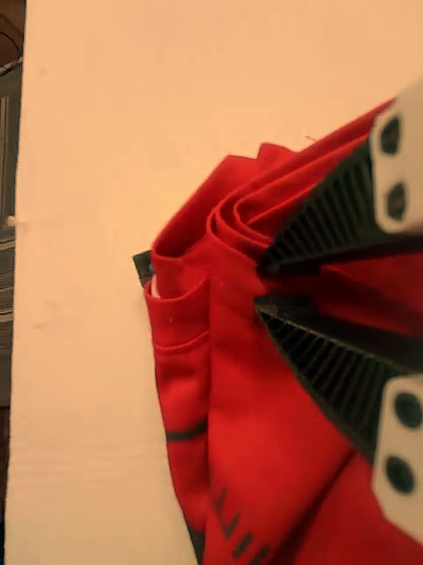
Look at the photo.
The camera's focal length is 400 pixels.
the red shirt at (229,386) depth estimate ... 6.4 inches
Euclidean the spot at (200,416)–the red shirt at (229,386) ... 0.8 inches
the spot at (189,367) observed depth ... 6.9 inches
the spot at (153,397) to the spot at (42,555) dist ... 4.3 inches
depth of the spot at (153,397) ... 8.5 inches
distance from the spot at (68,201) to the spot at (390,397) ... 9.4 inches
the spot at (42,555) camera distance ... 8.6 inches
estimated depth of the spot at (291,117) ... 8.6 inches
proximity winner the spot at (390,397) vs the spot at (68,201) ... The spot at (390,397)
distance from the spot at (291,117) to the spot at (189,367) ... 5.7 inches
